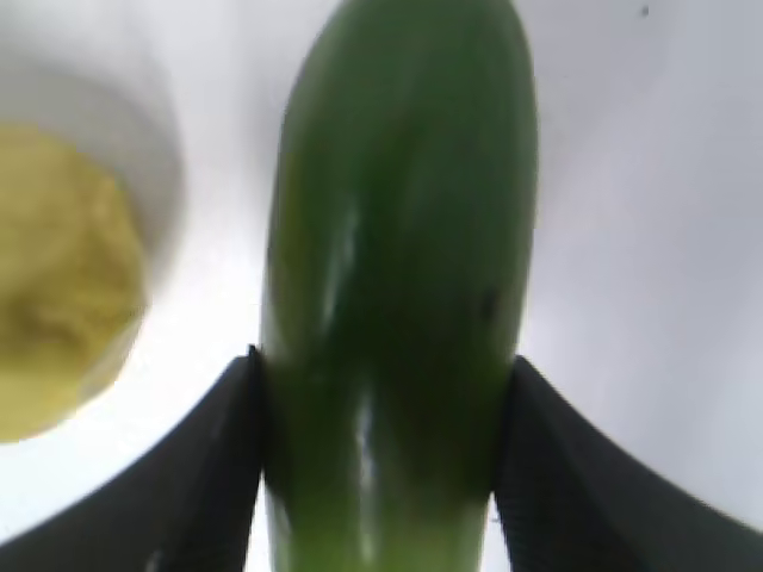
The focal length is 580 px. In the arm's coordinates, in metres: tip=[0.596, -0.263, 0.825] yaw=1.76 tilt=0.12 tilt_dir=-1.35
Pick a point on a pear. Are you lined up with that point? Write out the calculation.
Pear: at (60, 299)
Going straight down, the gripper lands at: (378, 387)
Gap right in the image ≈ -0.054 m
Gap up in the image ≈ 0.025 m
Image right, in the arm's axes = (cos(yaw), sin(yaw)) = (cos(1.76), sin(1.76)) = (-0.188, 0.982)
Image up, in the arm's axes = (-sin(yaw), cos(yaw)) = (-0.982, -0.188)
Move = gap right × image right + gap up × image up = -0.054 × (-0.188, 0.982) + 0.025 × (-0.982, -0.188) = (-0.014, -0.058) m
Target = tip + move = (0.596, -0.263) + (-0.014, -0.058) = (0.582, -0.321) m
Distance to move = √((-0.014)² + (-0.058)²) = 0.060 m
Lined up (within 0.02 m)? 0.060 ≥ 0.02, so no
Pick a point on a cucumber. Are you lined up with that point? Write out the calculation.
Cucumber: at (399, 274)
Going straight down, the gripper lands at: (378, 387)
Gap right in the image ≈ 0.005 m
Gap up in the image ≈ 0.035 m
Image right, in the arm's axes = (cos(yaw), sin(yaw)) = (cos(1.76), sin(1.76)) = (-0.188, 0.982)
Image up, in the arm's axes = (-sin(yaw), cos(yaw)) = (-0.982, -0.188)
Move = gap right × image right + gap up × image up = 0.005 × (-0.188, 0.982) + 0.035 × (-0.982, -0.188) = (-0.035, -0.002) m
Target = tip + move = (0.596, -0.263) + (-0.035, -0.002) = (0.561, -0.265) m
Distance to move = √((-0.035)² + (-0.002)²) = 0.035 m
Lined up (within 0.02 m)? 0.035 ≥ 0.02, so no
